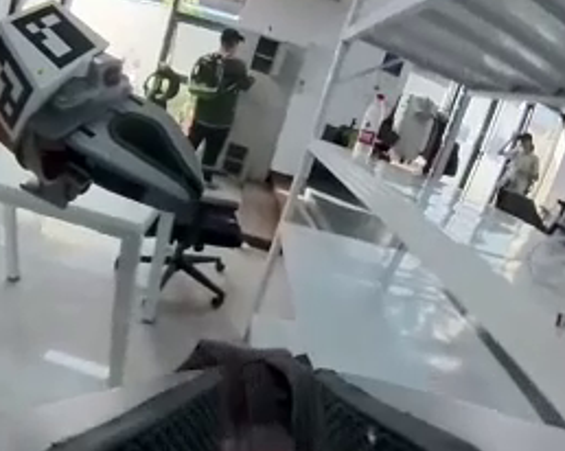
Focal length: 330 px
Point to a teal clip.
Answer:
I'd need a view that shows the teal clip, and this one doesn't.
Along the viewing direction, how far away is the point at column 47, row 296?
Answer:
1.37 m
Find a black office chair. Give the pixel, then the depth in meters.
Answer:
column 193, row 237, 1.56 m
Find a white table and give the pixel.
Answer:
column 14, row 182
